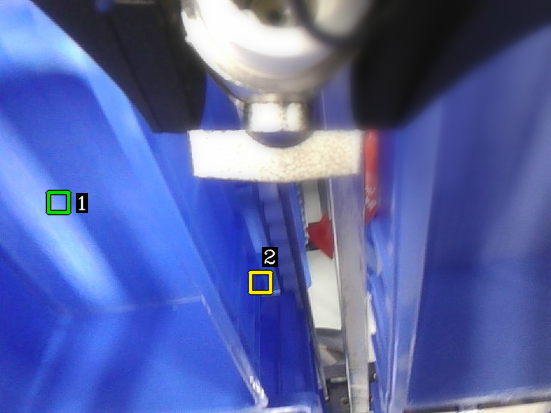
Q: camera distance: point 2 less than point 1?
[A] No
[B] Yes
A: [A] No
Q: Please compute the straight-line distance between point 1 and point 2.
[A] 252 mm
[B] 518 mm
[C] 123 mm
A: [A] 252 mm
